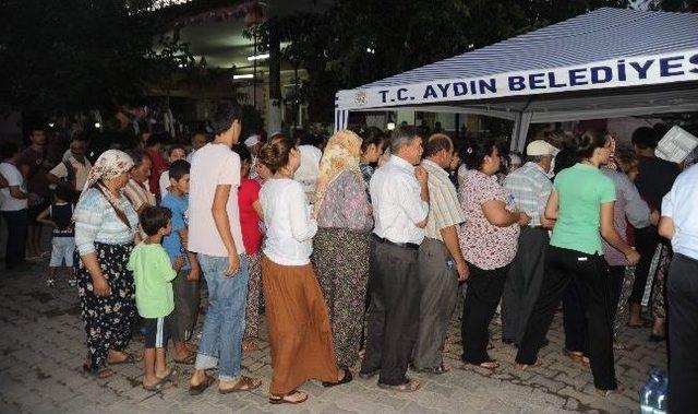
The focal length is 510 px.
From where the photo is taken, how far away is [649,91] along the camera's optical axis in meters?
6.50

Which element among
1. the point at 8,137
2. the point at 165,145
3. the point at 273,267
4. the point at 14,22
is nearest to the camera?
the point at 273,267

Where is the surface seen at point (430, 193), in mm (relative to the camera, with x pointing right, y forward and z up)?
(630, 3945, 101)

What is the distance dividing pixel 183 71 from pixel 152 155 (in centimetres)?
463

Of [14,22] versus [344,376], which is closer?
[344,376]

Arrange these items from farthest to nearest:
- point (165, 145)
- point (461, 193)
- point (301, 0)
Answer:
point (301, 0) > point (165, 145) > point (461, 193)

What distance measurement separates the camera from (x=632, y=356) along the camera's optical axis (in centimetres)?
465

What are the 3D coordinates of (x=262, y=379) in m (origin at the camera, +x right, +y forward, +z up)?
(-0.71, 4.16, -1.41)

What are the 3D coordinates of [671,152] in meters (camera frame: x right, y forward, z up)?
(3.13, 4.94, 0.53)

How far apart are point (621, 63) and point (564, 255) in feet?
5.11

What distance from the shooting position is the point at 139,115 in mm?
10445

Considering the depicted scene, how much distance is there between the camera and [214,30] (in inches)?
547

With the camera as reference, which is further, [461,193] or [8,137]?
[8,137]

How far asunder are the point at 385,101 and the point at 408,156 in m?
2.09

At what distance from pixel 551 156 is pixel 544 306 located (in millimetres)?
1426

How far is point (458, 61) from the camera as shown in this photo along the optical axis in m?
6.01

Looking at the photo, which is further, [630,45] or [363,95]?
[363,95]

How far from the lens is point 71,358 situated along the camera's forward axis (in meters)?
4.54

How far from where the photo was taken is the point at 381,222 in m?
3.74

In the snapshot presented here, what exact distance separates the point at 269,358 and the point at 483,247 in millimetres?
2120

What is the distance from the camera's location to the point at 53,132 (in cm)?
1334

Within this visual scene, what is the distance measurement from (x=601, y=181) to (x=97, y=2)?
8636mm

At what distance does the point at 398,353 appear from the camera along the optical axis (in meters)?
3.91
